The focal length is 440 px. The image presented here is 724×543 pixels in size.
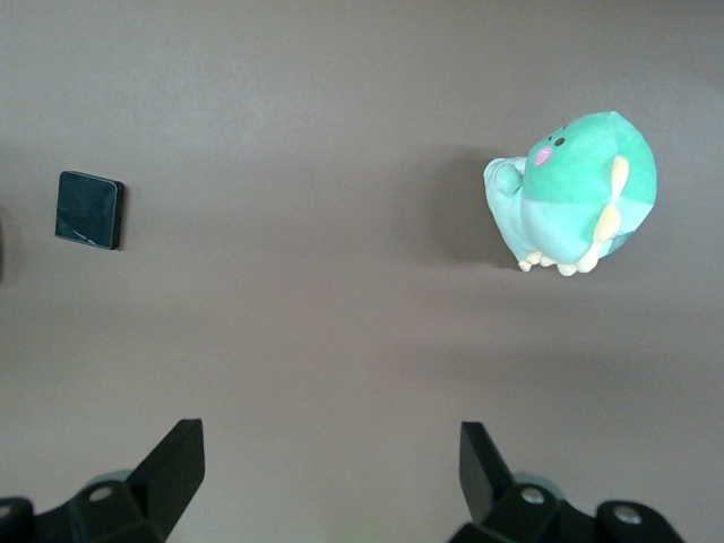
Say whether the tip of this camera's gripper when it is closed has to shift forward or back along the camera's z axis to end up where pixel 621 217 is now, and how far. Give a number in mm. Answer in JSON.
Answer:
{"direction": "forward", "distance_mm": 174}

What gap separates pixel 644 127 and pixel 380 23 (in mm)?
323

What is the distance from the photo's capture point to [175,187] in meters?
0.534

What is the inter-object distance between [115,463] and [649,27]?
0.864m

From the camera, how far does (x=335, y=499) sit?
60.2 cm

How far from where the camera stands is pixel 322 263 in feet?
1.779

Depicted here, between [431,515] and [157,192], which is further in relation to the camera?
[431,515]

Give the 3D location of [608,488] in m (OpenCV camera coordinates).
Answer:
(0.324, 0.286, 0.578)

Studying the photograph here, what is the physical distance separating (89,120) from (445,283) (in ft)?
1.556

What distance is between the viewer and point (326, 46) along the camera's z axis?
0.496 m

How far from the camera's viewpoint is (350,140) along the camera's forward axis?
51.4 cm

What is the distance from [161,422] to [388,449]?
0.312 meters

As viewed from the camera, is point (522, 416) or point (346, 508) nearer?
point (522, 416)

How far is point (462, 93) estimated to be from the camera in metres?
0.499

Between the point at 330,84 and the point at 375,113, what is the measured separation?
0.199ft

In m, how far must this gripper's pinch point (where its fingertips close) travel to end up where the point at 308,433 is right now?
0.454

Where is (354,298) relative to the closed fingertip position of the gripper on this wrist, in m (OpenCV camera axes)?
(-0.002, -0.029, 0.384)

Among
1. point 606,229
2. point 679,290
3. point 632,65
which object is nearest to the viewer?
point 606,229

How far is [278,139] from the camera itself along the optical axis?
0.518m

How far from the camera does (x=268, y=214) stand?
53.4cm

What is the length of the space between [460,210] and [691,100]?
0.282 m

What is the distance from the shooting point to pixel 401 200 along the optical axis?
52.4 centimetres

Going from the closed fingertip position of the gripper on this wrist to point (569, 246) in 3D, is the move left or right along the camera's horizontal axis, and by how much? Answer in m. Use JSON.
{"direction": "right", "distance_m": 0.182}

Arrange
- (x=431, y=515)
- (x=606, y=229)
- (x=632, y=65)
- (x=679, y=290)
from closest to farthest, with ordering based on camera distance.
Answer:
(x=606, y=229) < (x=632, y=65) < (x=679, y=290) < (x=431, y=515)

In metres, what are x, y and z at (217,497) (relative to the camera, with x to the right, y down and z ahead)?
(-0.207, 0.315, 0.611)

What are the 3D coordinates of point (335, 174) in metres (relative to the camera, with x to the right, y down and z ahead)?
(-0.035, -0.117, 0.522)

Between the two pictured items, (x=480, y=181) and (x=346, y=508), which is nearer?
(x=480, y=181)
